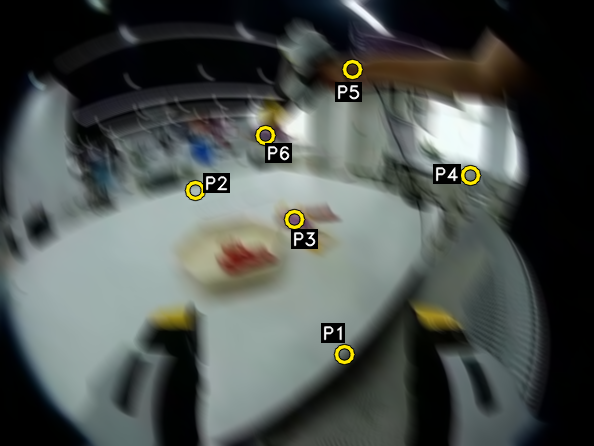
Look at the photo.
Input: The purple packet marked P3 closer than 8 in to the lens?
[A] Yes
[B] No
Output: [B] No
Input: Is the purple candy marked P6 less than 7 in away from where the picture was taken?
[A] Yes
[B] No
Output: [B] No
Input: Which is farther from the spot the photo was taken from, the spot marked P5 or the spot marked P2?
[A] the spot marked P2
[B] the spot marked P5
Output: [A] the spot marked P2
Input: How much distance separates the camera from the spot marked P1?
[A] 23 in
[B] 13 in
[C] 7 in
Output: [C] 7 in
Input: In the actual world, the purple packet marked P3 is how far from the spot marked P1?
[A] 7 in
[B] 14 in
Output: [B] 14 in
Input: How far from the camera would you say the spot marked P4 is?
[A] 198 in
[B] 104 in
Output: [B] 104 in
